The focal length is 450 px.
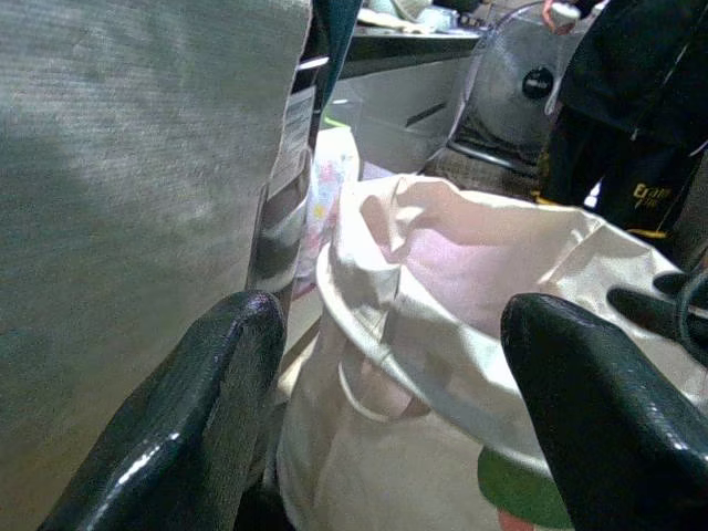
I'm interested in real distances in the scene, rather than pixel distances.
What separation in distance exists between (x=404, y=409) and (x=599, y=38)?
3.139ft

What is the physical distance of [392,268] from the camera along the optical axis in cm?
30.9

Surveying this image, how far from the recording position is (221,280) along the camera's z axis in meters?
0.199

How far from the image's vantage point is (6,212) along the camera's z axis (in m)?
0.099

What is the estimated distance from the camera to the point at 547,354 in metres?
0.085

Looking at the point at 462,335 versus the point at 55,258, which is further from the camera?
the point at 462,335

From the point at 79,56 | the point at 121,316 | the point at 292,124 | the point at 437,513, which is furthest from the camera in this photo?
the point at 437,513

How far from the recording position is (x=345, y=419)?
38.9 centimetres

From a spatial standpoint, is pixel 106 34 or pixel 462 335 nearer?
pixel 106 34

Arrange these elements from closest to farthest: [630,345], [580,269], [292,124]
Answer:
[630,345], [292,124], [580,269]

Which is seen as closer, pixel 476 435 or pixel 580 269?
pixel 476 435

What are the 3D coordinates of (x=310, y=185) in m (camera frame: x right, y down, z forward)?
(-0.030, -0.051, 0.289)

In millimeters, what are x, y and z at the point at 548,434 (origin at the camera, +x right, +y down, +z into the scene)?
(36, 32, 85)

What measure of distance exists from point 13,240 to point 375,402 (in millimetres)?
289

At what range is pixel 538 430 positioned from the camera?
90 millimetres

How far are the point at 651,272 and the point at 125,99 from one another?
0.477m

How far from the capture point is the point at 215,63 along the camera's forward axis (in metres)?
0.141

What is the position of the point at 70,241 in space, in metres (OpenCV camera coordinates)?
(-0.075, -0.006, 0.117)

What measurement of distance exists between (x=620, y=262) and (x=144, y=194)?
1.580 ft

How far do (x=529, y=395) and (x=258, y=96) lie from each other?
5.45 inches

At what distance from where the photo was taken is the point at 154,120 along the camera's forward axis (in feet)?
0.416

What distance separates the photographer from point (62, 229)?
4.47 inches

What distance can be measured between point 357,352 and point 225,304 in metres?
0.257
